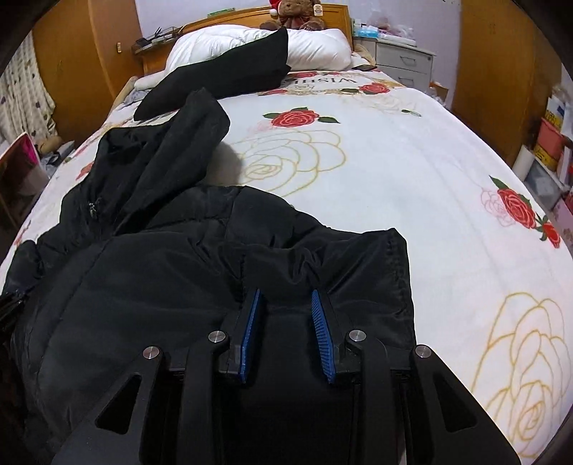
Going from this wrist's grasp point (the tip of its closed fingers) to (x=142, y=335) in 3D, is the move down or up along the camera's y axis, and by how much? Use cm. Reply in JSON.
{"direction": "down", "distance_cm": 1.9}

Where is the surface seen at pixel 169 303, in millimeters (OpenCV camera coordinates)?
(-70, 39, 117)

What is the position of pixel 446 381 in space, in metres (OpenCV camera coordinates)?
(0.050, 0.044, 0.044)

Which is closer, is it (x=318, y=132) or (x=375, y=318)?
(x=375, y=318)

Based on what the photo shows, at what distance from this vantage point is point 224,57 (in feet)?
1.543

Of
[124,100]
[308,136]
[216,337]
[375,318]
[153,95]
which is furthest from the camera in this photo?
[124,100]

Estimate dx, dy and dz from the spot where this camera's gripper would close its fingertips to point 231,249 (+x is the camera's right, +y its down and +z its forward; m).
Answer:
(-0.035, -0.031, 0.005)

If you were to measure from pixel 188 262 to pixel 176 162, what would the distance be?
0.097m

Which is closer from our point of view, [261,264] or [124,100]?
[261,264]

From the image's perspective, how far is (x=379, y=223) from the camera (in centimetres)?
17.9

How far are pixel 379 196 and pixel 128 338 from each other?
23.7 cm

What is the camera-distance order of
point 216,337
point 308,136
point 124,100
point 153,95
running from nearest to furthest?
point 216,337, point 308,136, point 153,95, point 124,100

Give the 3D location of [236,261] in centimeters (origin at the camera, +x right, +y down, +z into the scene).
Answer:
(-2.9, 1.3, 13.1)

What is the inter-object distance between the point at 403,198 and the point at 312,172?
10.3cm

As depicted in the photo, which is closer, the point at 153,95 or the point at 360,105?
the point at 360,105

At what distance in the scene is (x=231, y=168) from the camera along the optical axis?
0.859 ft

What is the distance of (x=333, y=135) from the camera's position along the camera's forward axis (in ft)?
0.967

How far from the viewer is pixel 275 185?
22.8 cm

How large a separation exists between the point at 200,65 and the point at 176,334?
2.374 ft

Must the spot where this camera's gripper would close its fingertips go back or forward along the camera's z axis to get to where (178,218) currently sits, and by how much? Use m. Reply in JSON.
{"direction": "forward", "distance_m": 0.029}

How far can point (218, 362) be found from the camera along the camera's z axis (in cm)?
6.2

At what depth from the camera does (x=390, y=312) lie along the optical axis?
0.367 feet

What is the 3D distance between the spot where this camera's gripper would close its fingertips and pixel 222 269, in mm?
43

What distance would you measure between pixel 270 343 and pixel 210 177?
219 mm

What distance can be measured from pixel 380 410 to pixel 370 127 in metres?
0.372

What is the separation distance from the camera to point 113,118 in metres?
0.771

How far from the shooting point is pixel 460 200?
0.189 metres
